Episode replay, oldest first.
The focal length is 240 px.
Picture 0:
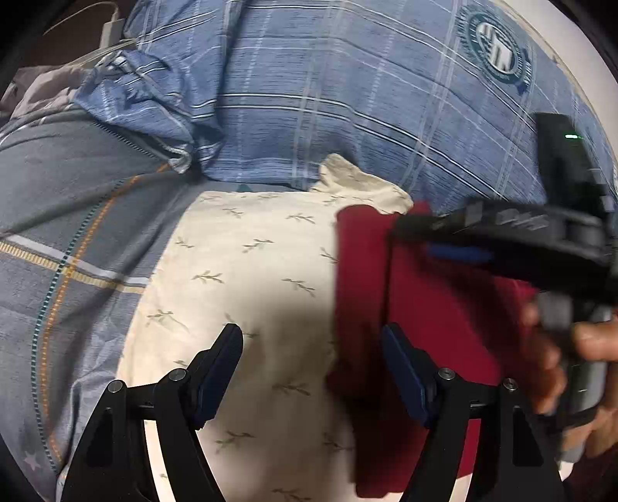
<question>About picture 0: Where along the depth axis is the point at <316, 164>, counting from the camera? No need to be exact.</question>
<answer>about 0.28 m</answer>
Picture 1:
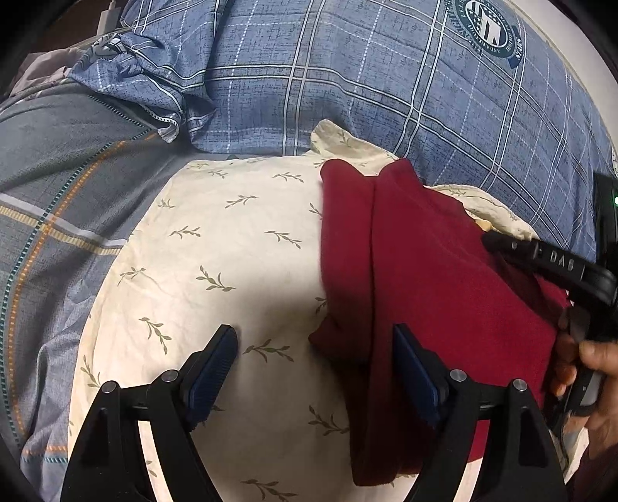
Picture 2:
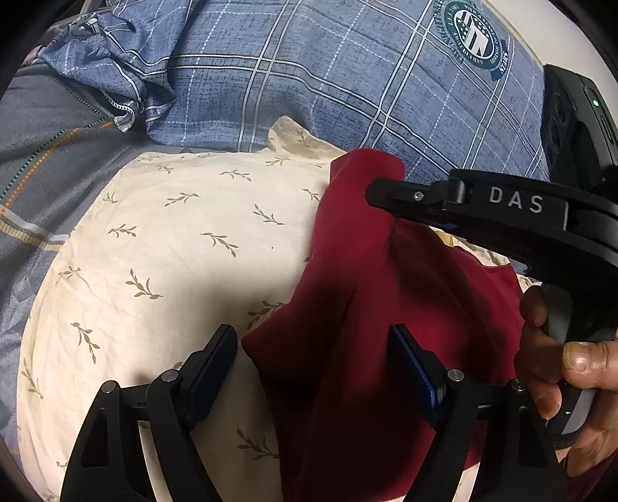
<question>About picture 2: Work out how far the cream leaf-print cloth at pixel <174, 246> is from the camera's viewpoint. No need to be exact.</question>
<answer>about 0.13 m</answer>
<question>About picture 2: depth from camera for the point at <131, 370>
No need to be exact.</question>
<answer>about 0.08 m</answer>
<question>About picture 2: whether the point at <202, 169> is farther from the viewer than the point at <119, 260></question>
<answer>yes</answer>
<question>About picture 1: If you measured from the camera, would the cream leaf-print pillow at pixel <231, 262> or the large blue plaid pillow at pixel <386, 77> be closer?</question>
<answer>the cream leaf-print pillow</answer>
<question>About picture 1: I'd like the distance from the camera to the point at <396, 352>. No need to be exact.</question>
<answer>about 0.10 m</answer>
